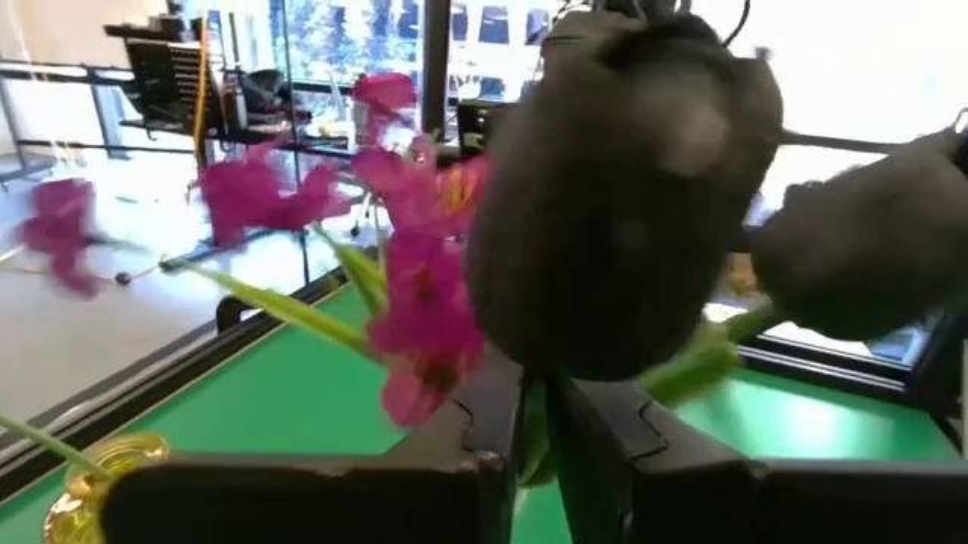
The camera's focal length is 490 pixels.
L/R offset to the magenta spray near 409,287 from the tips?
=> It's 0.028 metres left.
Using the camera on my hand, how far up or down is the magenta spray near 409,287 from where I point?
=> Offset is 0.016 metres up.
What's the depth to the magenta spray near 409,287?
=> Looks like 0.110 metres.
